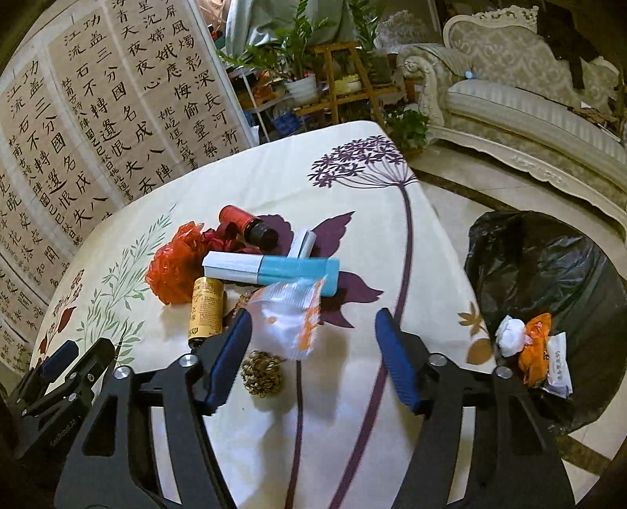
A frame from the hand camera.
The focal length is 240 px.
What is the distance between the camera and the spot at pixel (492, 279) in cm? Leave out the unit.
=> 22.7
please estimate depth for the spot at pixel (154, 224)
Give it in cm. Leave out the unit.
=> 31.0
How far is the spot at pixel (281, 382) away from the spot at pixel (162, 192) in cm? Leave out the unit.
=> 42.9
What distance is the spot at pixel (281, 382) from the camera at in cm? Leave out the unit.
=> 12.1
